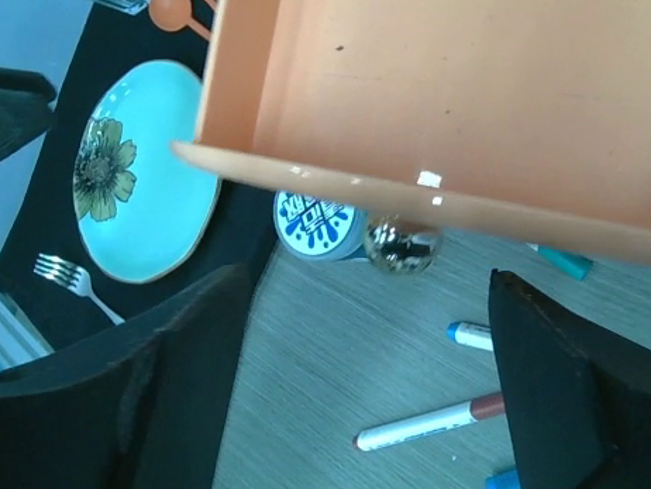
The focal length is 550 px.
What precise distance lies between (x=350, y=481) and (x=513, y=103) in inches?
12.35

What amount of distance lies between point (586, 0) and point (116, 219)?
47.4cm

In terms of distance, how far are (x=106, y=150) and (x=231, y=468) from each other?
317 mm

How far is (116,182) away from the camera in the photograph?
0.54 meters

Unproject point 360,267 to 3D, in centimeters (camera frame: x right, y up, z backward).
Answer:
(2.5, -1.6, -39.8)

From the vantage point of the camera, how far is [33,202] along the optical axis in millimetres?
637

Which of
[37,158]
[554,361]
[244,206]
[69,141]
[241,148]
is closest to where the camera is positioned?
[554,361]

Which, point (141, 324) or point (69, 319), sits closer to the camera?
point (141, 324)

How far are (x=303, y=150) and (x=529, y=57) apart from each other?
89mm

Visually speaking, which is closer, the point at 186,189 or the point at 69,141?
the point at 186,189

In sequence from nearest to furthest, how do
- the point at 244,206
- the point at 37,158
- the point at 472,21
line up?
the point at 472,21 → the point at 244,206 → the point at 37,158

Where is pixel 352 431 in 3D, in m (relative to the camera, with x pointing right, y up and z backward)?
(0.020, -0.131, -0.395)

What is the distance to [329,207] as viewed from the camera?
331 millimetres

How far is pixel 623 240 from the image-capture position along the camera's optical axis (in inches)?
3.79

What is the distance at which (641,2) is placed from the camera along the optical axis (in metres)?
0.14

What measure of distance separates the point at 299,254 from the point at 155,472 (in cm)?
25.4

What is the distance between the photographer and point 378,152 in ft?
0.63

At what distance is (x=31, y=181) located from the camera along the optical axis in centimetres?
64.4

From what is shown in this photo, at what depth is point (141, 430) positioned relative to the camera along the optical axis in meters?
0.09

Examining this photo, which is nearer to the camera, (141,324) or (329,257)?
(141,324)

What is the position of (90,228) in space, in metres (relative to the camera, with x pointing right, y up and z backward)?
(-0.223, 0.016, -0.547)

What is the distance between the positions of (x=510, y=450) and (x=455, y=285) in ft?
0.34

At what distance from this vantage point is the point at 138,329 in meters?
0.10
